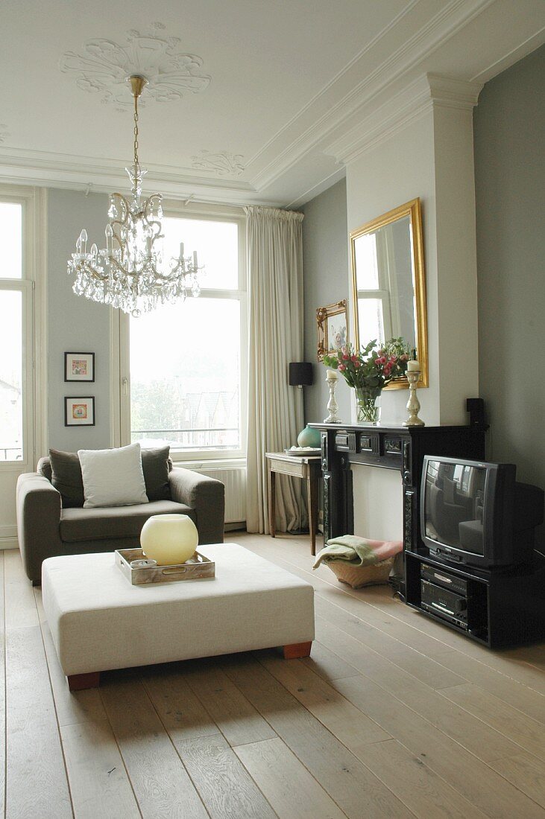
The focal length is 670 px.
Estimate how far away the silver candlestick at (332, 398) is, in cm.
489.5
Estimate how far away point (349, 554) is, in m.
4.03
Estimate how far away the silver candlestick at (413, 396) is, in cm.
379.3
